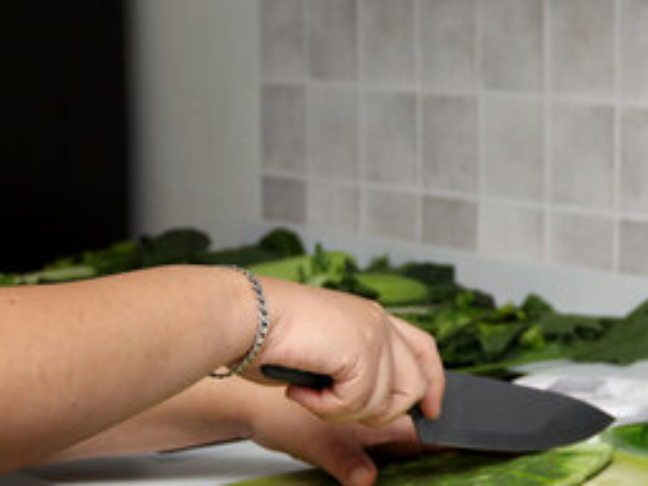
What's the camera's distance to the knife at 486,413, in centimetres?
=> 169.9 centimetres or so.
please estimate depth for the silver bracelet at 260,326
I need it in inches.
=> Close to 60.3 inches.
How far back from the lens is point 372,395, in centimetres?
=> Roughly 157.1 centimetres.
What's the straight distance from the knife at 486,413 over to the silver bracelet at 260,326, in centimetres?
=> It's about 21.0 centimetres.
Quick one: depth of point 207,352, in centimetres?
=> About 151.1 centimetres.
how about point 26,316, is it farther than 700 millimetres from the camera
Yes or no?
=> yes
